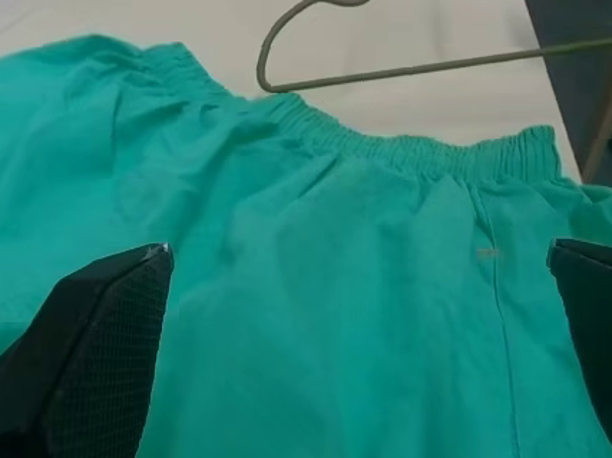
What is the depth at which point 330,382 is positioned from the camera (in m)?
0.158

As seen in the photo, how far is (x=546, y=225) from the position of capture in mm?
209

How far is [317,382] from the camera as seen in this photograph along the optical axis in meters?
0.156

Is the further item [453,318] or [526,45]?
[526,45]

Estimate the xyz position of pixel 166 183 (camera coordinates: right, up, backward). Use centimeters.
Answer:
(-5.7, 1.8, -23.1)

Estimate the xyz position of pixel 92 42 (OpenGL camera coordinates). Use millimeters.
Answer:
(-125, 109, -326)

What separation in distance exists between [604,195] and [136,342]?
0.636ft

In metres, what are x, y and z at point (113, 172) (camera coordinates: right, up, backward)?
(-0.085, 0.025, -0.249)

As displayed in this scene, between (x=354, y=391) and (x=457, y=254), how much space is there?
0.065 meters

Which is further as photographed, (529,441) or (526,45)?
(526,45)

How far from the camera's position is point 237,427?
0.478 ft

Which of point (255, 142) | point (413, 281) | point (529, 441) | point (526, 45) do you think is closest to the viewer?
point (529, 441)

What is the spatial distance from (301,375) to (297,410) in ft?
0.034

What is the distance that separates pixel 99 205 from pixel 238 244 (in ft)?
0.230

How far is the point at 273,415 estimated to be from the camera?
14.8cm

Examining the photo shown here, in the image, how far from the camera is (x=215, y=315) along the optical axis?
0.171 metres

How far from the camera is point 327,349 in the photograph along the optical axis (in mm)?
168

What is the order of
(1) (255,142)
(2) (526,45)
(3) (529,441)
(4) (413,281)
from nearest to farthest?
(3) (529,441)
(4) (413,281)
(1) (255,142)
(2) (526,45)

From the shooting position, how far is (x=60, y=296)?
0.248 ft

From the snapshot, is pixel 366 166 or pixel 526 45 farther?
pixel 526 45

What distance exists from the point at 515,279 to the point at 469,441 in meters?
0.064

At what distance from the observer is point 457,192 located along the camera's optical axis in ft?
0.727

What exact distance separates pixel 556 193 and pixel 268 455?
0.152 metres
